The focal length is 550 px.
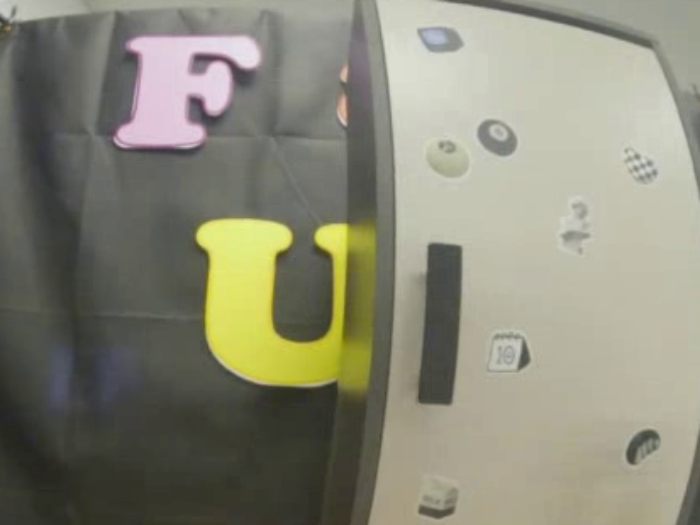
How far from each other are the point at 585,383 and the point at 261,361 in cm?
55.8

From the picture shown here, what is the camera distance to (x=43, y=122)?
3.252 ft

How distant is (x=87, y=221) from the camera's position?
0.922 m

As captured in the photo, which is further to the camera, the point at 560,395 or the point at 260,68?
the point at 260,68

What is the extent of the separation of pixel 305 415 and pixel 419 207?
53.3 cm

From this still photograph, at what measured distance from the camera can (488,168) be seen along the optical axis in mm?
492

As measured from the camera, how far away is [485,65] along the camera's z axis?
1.709 feet

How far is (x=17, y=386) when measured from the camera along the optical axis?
780 millimetres

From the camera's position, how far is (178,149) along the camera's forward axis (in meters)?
1.021

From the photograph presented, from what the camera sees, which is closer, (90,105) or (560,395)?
(560,395)

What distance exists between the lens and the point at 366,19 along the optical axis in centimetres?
53.2

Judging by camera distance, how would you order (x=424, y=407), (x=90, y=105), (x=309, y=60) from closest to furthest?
(x=424, y=407) → (x=90, y=105) → (x=309, y=60)

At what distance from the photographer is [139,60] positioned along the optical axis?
3.564ft

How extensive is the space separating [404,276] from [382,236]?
0.142 feet

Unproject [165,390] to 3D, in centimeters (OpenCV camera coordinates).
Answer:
(-30.5, 24.3, 84.2)

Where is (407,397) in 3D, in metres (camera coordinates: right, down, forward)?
(0.052, 0.124, 0.442)

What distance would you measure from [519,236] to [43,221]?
84.5 cm

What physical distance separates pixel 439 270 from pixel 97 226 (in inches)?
28.43

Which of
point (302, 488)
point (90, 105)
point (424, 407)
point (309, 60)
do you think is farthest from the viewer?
point (309, 60)

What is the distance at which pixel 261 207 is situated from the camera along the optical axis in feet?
3.265

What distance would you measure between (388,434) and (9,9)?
58.98 inches

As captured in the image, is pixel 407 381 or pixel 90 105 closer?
pixel 407 381

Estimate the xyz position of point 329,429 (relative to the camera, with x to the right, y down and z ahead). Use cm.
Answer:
(-2.5, 31.0, 86.1)
